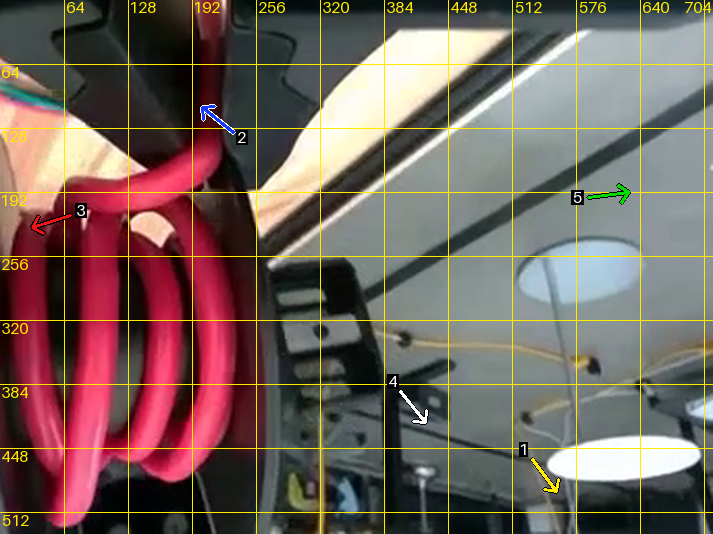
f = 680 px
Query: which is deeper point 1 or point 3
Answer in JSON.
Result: {"answer": "point 1"}
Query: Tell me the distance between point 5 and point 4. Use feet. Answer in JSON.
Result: {"answer_ft": 7}
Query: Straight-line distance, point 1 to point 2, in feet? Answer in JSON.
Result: {"answer_ft": 17}
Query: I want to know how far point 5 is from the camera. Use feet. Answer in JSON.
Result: {"answer_ft": 7}
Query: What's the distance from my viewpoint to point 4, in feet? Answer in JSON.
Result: {"answer_ft": 13}
